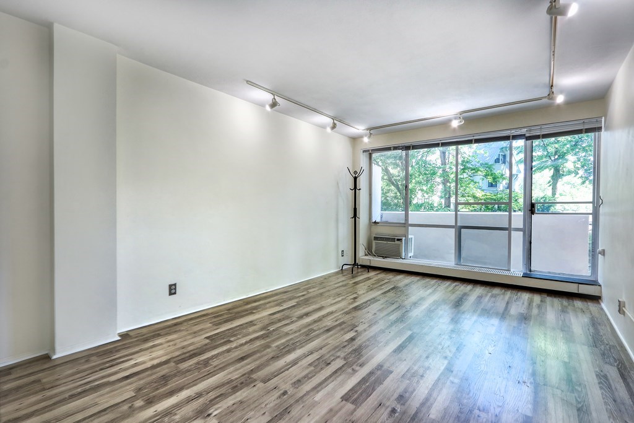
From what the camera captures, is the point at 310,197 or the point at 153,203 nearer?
the point at 153,203

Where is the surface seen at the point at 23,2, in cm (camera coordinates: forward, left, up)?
(205, 210, 149)

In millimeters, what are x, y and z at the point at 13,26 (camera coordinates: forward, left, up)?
(2236, 2356, 1439)

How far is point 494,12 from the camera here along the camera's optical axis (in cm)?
210

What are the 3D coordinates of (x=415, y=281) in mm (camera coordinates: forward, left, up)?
(4863, -1669, -1183)

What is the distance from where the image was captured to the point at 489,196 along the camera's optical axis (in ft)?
15.8

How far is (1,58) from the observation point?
86.1 inches

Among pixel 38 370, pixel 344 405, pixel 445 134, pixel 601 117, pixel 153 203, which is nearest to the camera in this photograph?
pixel 344 405

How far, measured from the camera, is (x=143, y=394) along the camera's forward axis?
6.14 ft

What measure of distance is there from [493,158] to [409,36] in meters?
3.26

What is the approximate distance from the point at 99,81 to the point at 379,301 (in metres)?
3.81

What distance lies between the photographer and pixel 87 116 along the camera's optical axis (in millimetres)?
2479

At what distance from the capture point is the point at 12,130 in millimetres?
2232

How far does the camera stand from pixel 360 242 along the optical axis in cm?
602

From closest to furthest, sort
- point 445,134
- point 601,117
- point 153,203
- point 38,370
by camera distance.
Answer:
point 38,370
point 153,203
point 601,117
point 445,134

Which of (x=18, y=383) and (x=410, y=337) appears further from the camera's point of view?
(x=410, y=337)

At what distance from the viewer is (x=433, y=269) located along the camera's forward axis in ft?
17.0

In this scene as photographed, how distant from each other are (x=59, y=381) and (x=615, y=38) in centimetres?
508

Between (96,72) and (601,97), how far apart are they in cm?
583

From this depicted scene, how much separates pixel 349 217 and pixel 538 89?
141 inches

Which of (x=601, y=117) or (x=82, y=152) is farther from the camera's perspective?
(x=601, y=117)

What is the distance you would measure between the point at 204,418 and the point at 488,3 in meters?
3.24

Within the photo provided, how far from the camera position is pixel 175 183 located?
3152 millimetres
